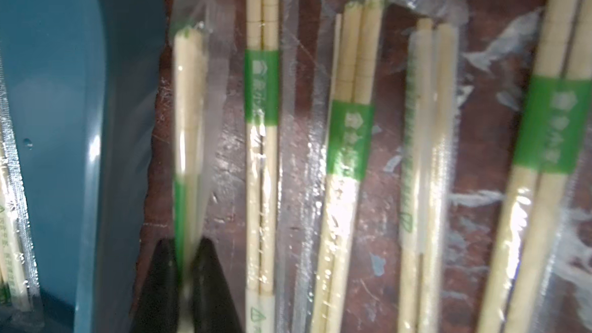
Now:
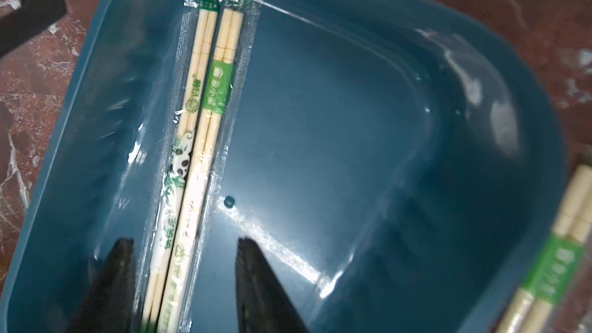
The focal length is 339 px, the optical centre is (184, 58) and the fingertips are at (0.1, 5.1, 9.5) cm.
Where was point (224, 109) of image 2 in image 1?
out of view
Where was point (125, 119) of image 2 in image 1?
out of view
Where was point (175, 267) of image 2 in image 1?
[0, 224]
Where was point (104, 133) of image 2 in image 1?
out of view
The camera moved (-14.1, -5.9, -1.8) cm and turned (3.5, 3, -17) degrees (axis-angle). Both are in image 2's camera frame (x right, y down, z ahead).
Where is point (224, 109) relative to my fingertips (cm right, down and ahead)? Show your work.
Match in image 1: out of view, so can't triangulate
Depth ≈ 19.0 cm
Right of the camera ≈ 2.2 cm
Down from the camera ≈ 2.7 cm
Offset = (right, down, depth) - fingertips = (2.2, 2.7, 19.0) - (0.1, 5.1, 9.5) = (2.1, -2.4, 9.5) cm
Would closing now pinch that exact spot? no
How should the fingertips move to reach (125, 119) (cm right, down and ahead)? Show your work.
Match in image 1: out of view, so can't triangulate
Depth ≈ 20.4 cm
Right of the camera ≈ -3.5 cm
Down from the camera ≈ 3.4 cm
Offset = (right, down, depth) - fingertips = (-3.5, 3.4, 20.4) - (0.1, 5.1, 9.5) = (-3.6, -1.7, 10.9) cm
Would closing now pinch that exact spot? no
